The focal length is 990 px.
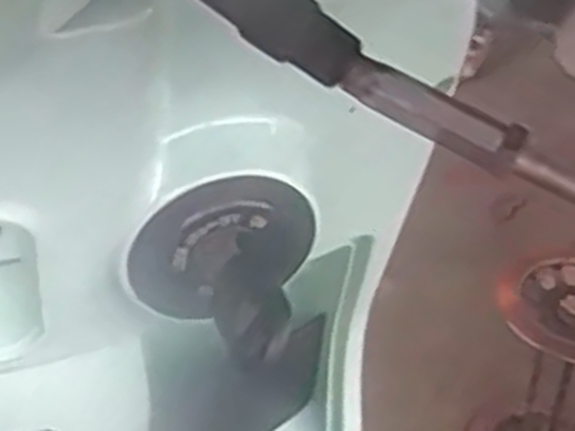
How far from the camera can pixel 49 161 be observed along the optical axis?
0.905 ft

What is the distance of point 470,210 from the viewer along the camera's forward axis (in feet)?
5.985

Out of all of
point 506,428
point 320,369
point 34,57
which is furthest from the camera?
point 506,428

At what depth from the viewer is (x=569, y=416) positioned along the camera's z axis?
53.64 inches

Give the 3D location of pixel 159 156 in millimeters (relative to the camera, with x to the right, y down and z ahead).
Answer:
(-40, -19, 313)

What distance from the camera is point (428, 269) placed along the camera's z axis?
1.779 metres

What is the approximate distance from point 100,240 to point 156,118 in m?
0.048

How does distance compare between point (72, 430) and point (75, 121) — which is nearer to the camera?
point (75, 121)

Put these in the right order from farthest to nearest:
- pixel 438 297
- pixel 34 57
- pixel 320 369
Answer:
pixel 438 297 > pixel 320 369 > pixel 34 57

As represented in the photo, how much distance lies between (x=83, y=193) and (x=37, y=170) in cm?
2.3

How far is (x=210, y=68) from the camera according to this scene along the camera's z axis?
30.1 centimetres

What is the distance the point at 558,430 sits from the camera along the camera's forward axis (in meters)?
1.362

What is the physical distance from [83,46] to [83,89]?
17 millimetres

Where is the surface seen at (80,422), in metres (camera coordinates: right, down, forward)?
(-0.096, 0.096, 0.463)

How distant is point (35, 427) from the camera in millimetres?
453

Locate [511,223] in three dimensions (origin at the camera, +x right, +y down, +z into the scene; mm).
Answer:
(404, 15, 1773)

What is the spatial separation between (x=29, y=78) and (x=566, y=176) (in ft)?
0.455

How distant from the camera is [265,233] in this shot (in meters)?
0.331

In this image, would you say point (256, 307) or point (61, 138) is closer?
point (61, 138)

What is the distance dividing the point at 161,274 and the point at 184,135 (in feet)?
0.166

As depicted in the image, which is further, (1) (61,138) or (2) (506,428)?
(2) (506,428)

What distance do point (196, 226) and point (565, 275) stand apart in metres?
0.982

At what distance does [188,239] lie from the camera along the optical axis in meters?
0.325
